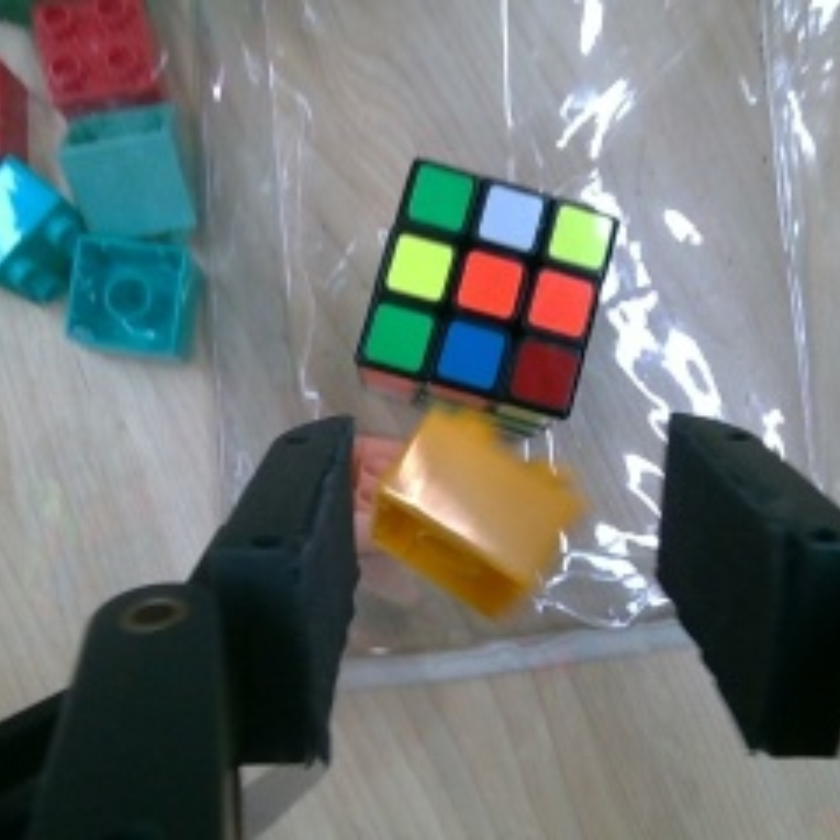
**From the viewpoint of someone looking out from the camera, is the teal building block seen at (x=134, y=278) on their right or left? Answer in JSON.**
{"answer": "left"}

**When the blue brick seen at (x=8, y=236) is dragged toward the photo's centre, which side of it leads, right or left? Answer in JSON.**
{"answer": "right"}

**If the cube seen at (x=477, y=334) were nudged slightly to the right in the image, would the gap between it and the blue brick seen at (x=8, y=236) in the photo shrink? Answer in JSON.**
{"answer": "no"}

